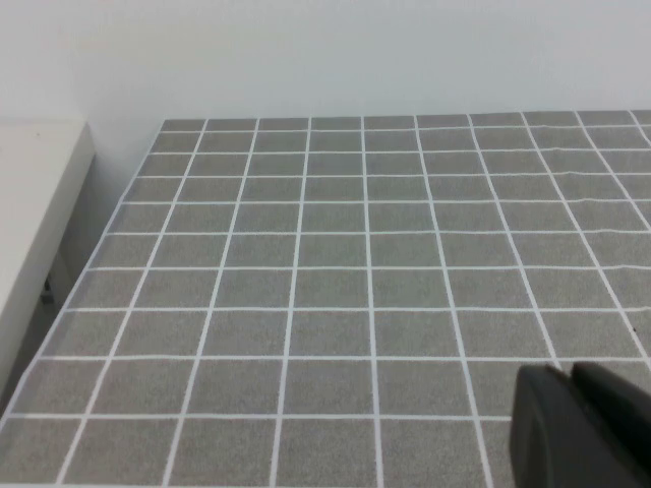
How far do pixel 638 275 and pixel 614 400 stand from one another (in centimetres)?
33.1

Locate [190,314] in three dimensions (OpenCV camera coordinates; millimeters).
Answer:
(-77, 37, 363)

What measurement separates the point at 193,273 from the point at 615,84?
40.5cm

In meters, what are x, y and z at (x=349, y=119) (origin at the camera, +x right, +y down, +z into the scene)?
(0.025, -0.120, 0.555)

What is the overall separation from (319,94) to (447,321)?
10.73 inches

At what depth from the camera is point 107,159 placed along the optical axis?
0.588m

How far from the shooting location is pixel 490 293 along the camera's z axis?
0.374m

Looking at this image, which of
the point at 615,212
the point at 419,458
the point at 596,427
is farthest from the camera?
the point at 615,212

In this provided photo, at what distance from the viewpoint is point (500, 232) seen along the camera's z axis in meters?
0.422

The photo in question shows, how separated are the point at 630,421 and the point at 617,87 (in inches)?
20.92

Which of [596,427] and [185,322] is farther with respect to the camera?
[185,322]

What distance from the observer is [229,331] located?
35.2 cm

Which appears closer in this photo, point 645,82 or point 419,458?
point 419,458

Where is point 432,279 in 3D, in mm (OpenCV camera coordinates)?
(70, 17, 386)

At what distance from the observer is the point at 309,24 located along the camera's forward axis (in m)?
0.508

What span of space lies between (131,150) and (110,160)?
0.080 ft

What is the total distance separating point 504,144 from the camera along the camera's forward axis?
516 millimetres

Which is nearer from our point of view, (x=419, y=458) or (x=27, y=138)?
(x=419, y=458)

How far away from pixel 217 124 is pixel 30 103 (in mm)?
167

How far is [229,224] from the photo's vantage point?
433 millimetres

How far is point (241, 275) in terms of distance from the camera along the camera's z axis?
1.281ft

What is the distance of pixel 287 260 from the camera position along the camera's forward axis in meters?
0.401

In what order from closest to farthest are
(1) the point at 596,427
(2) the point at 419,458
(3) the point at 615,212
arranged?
(1) the point at 596,427, (2) the point at 419,458, (3) the point at 615,212
